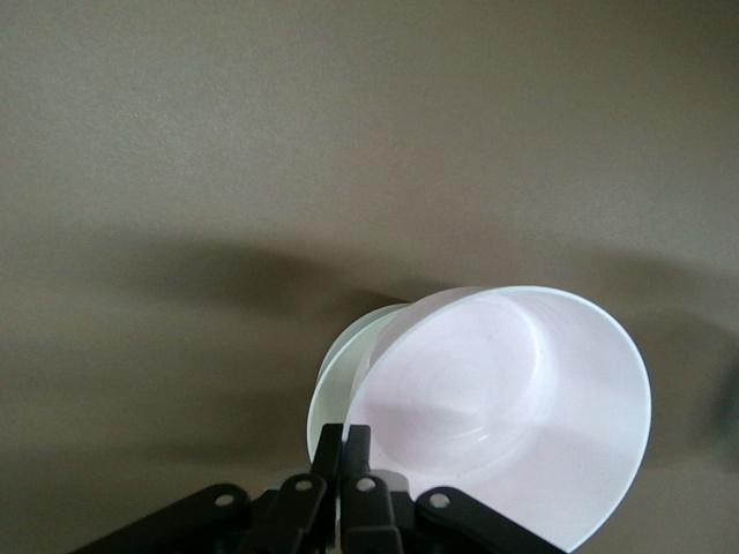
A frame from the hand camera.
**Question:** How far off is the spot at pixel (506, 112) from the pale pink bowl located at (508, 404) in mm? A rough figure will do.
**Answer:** 161 mm

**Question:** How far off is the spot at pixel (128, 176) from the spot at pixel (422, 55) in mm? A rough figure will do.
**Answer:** 160 mm

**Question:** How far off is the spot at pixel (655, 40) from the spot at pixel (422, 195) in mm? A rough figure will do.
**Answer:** 177 mm

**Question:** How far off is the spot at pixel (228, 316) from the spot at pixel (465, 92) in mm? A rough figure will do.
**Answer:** 177 mm

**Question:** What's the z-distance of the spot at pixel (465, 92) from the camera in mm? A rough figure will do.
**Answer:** 246 mm

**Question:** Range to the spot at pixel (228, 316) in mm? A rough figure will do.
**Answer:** 234 mm

